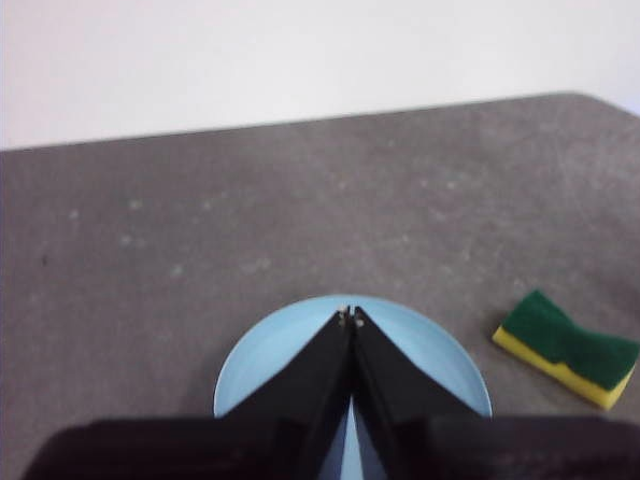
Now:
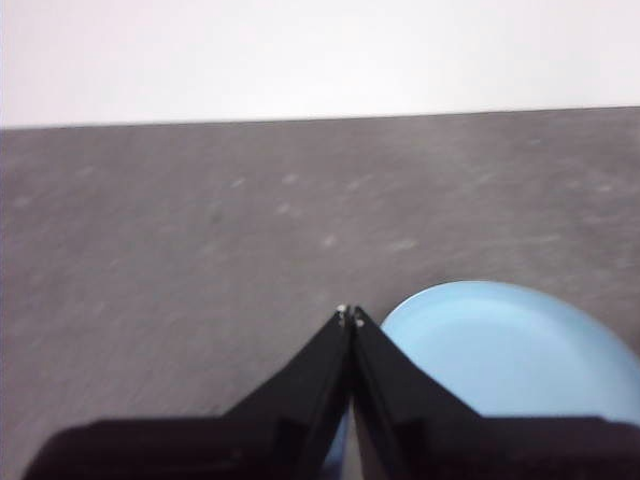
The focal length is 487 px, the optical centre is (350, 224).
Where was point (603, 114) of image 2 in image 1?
[453, 110]
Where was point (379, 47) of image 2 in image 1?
[225, 57]
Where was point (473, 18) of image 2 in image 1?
[319, 25]
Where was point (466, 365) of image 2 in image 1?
hidden
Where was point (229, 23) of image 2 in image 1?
[50, 39]
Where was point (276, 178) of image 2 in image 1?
[120, 205]
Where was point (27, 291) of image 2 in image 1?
out of view
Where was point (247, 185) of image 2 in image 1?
[85, 217]
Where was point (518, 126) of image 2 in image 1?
[376, 128]
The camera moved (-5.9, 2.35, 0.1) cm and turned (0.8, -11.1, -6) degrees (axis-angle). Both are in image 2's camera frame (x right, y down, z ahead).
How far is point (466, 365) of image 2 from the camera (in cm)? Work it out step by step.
In image 1: hidden, so can't triangulate
Depth ≈ 38.8 cm
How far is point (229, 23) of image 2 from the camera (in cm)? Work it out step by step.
In image 1: (50, 39)
Lens distortion: small
With the camera's turn undone = (50, 39) rotated by (-0.8, 11.1, 6) degrees = (187, 40)
Parallax in x = 187 - 229 = -42 px
Pixels from centre = 187 - 350 = -163 px
Depth = (focal length * move right - pixels from centre * move ahead) / parallax = (487 * (-5.9) - (-163) * 0.1) / (-42) = (-2873.3 - (-16.3)) / (-42) = -2857 / (-42) = 68.0 cm
